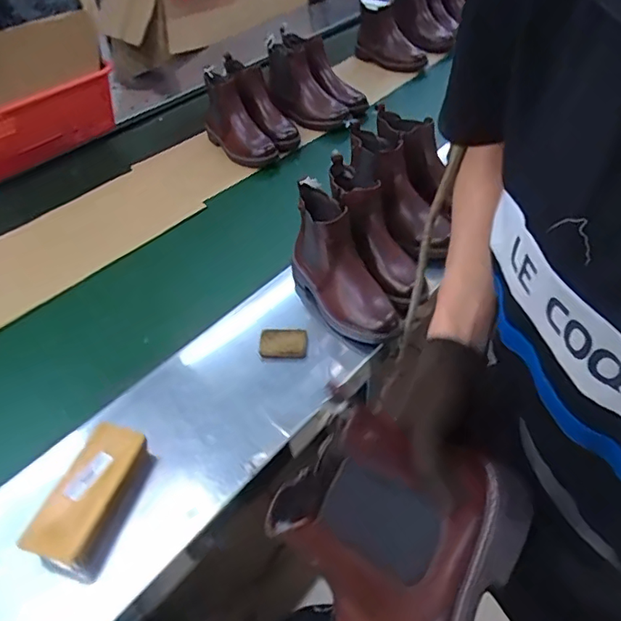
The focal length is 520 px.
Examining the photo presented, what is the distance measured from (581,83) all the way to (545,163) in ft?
0.14

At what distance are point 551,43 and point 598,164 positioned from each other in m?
0.07

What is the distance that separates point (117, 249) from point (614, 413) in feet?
3.77

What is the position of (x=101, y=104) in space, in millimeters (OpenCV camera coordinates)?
(-474, -469, 1179)

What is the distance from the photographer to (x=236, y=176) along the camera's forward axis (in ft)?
4.49

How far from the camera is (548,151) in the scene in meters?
0.27

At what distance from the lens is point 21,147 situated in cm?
113.6

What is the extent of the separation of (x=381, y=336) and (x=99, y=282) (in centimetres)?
52.6

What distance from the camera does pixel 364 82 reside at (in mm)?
1403

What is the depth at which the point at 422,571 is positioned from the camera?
35.7 centimetres

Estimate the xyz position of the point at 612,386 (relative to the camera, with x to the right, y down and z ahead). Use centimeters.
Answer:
(15.3, 3.8, 26.3)

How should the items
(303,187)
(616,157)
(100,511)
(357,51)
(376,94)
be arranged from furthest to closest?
(357,51)
(376,94)
(303,187)
(100,511)
(616,157)

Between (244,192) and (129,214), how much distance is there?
0.929ft

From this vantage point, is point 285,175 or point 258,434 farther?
point 285,175

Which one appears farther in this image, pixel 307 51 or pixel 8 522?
pixel 307 51

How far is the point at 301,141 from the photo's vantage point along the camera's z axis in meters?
1.22

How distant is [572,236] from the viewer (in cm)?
25.1

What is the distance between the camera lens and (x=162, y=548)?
1.933 feet

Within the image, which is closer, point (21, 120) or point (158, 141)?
point (21, 120)

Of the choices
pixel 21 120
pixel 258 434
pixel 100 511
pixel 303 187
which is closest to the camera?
pixel 100 511

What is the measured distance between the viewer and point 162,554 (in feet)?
1.92

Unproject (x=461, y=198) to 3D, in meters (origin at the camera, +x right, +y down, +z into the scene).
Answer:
(0.133, -0.099, 0.458)

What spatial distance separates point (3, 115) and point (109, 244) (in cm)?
32.5
